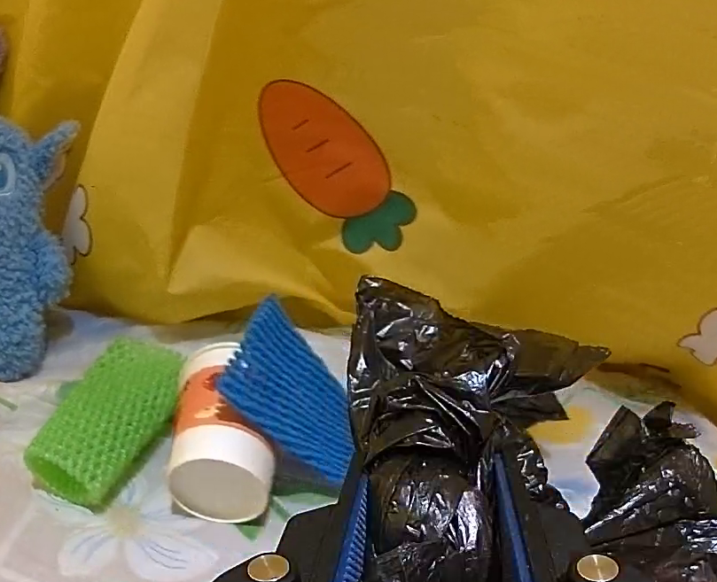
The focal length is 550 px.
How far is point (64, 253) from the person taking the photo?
1.197 feet

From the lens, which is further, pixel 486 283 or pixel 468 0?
pixel 486 283

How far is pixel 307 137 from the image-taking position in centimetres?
42.9

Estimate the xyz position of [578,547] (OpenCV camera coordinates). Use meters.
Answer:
(0.036, 0.043, 0.077)

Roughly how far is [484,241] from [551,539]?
35.7cm

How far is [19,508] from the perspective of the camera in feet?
0.767

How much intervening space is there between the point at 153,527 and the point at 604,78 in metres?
0.398

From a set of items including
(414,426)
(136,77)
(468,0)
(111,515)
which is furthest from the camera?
(468,0)

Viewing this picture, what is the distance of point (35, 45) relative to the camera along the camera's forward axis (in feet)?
1.163

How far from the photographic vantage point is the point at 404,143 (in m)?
0.428

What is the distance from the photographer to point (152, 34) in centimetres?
30.5

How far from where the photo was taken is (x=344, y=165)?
0.442 meters

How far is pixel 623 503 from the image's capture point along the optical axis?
0.370 ft

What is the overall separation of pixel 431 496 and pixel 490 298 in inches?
13.95

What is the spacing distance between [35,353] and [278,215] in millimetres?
225

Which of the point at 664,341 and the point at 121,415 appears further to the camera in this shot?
the point at 664,341

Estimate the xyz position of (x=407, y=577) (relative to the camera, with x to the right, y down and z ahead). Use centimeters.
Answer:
(0.8, 5.5, 9.4)

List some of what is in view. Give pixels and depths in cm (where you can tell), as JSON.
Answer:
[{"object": "crumpled black plastic bag", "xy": [442, 463], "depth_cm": 10.7}, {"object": "blue foam net", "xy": [292, 392]}, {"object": "yellow carrot curtain", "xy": [531, 82], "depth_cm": 35.9}, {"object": "green foam net", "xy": [105, 419]}]
